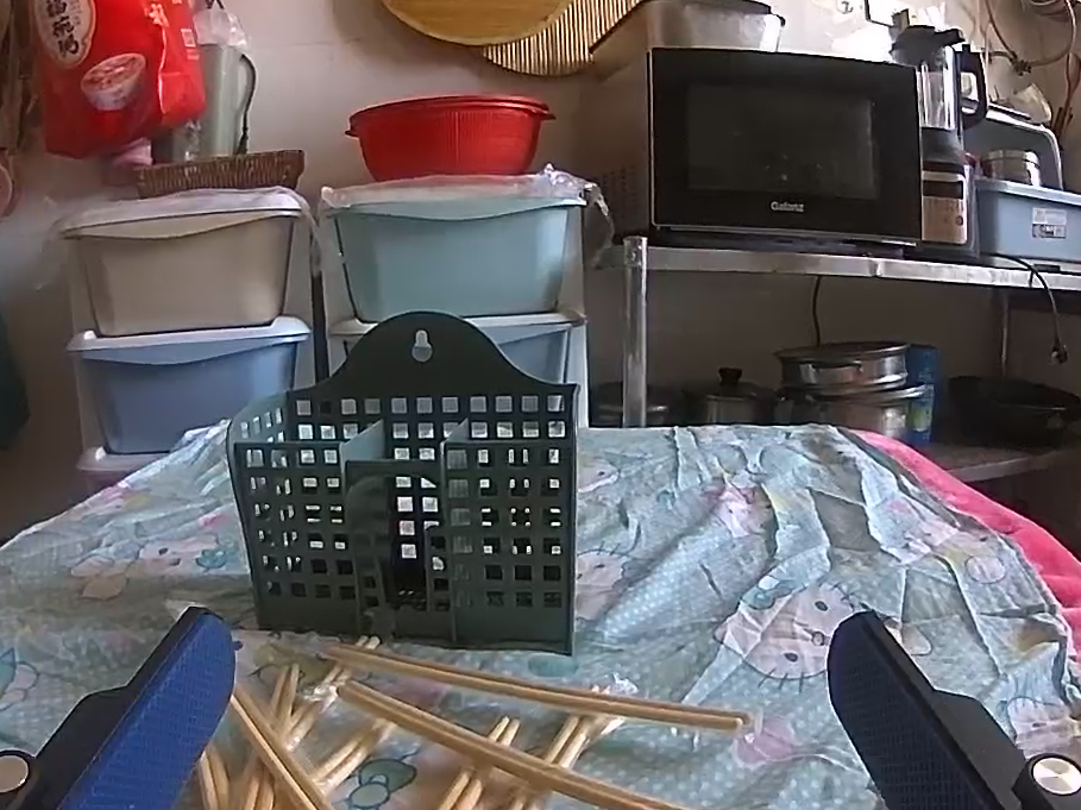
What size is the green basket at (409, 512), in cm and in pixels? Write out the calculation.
Actual size ≈ 17.3 cm
Edges: (396, 636), (408, 313)
Size in the image = √((408 - 396)² + (636 - 313)²) = 323 px
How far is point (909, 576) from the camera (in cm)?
36.9
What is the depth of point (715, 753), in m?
0.253
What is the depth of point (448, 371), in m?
0.397
